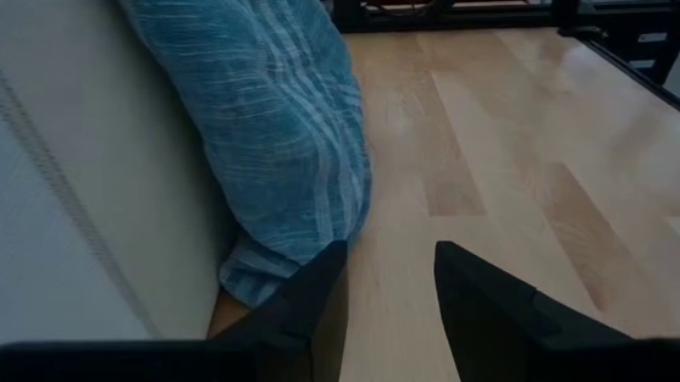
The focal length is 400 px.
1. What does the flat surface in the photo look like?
It is a smooth, light brown wooden surface made of strips in different shades.
2. What's the z-distance of pixel <543, 54> from the camera?
55.4 cm
3. Given pixel <161, 322> and pixel <597, 147>, return the one farther from the camera.
Pixel <597, 147>
4. Taking the spot at pixel <64, 188> as the reference, how far behind it is pixel <573, 227> in depth?
15.2 cm
5. Based on this photo, what's the distance between the spot at pixel <64, 188> and pixel <81, 14>?
6.1 cm
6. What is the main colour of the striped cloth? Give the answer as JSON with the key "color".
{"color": "blue"}
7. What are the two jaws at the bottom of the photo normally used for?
They are used for gripping and holding objects.
